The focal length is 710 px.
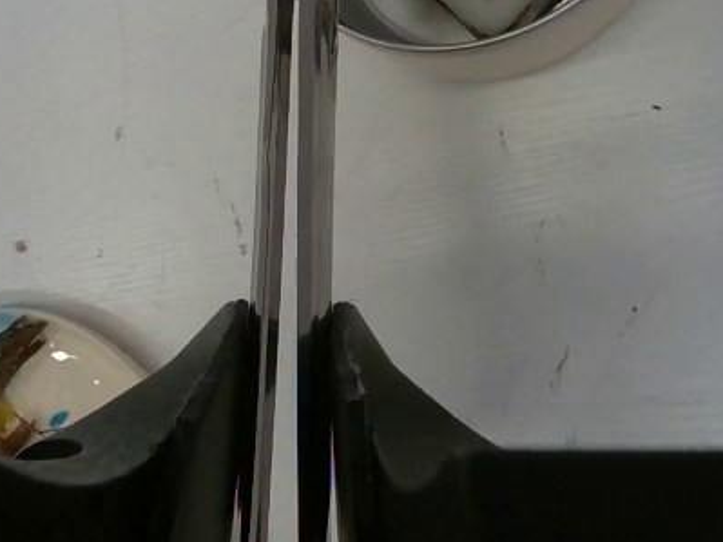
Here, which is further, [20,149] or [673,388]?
[20,149]

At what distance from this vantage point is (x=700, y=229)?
22.5 cm

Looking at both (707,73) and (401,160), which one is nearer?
(707,73)

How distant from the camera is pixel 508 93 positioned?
239 mm

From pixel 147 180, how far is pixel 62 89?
58 millimetres

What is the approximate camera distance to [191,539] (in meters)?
0.069

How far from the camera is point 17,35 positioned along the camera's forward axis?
30.0cm

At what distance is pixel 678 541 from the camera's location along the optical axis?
1.28 inches

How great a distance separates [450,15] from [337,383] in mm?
172

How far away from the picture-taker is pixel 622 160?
230 mm

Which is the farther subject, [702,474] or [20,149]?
[20,149]

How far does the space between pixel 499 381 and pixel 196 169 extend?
0.141 m

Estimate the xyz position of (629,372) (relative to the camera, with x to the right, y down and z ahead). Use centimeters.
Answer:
(8.7, 3.3, 23.7)

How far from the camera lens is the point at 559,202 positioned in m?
0.238

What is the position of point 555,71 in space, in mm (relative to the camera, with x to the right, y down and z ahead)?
(63, -65, 233)

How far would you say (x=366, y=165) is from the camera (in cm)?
25.7

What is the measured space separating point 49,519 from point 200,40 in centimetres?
25.7

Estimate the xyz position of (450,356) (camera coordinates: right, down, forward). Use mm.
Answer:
(31, 30, 255)

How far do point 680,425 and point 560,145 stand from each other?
0.097 metres

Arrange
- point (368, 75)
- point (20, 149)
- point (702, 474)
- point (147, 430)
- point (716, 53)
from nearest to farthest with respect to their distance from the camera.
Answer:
point (702, 474) → point (147, 430) → point (716, 53) → point (368, 75) → point (20, 149)

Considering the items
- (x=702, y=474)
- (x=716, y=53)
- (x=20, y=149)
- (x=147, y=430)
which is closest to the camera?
(x=702, y=474)

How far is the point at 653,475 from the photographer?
1.35 inches

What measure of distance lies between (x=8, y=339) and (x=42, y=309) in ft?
0.064
